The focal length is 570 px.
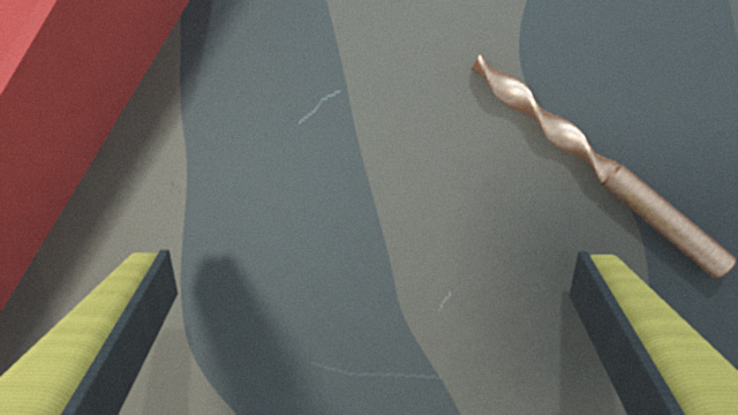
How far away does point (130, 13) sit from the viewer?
95mm

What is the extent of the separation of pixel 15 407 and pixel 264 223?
5.1 centimetres

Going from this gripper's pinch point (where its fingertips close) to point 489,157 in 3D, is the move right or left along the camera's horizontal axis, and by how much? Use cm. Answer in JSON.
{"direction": "right", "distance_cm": 2.1}

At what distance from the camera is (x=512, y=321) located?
100 mm

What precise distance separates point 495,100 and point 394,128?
1.8 cm

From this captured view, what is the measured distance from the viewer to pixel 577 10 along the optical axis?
0.10 meters

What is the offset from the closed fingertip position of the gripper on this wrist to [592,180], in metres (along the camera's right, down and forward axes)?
(0.038, -0.015, 0.005)

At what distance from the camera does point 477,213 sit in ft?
0.33

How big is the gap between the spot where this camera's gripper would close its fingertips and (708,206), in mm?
58

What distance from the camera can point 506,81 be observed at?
0.320 feet

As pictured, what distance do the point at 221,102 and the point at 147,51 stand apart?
16mm

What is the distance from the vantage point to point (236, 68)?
0.11 metres

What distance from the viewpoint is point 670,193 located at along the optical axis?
0.319ft

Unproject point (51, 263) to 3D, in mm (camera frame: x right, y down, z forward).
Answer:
(-61, 11, 110)

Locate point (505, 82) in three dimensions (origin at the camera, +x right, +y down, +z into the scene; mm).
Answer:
(23, -21, 97)

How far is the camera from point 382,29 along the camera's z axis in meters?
0.10

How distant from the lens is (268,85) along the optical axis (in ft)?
0.35

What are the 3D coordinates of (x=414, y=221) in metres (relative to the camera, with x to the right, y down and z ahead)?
(0.008, 0.003, 0.102)

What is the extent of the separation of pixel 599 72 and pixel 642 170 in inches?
0.73
